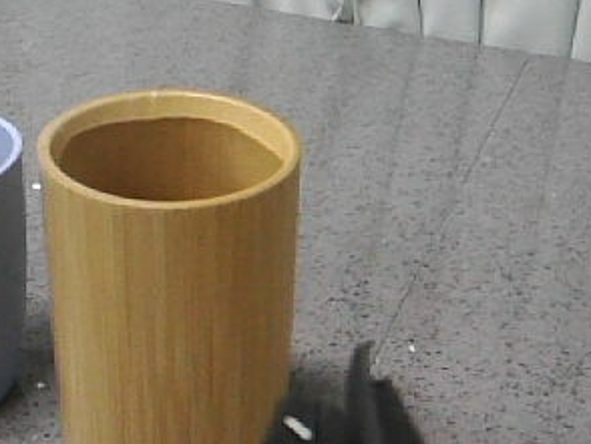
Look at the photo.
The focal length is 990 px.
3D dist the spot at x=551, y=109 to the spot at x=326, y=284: 0.27 m
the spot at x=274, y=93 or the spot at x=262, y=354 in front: the spot at x=262, y=354
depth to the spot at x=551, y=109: 0.67 m
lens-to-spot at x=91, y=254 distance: 0.29 m
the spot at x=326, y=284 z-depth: 0.48 m
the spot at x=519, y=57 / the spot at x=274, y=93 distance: 0.21 m
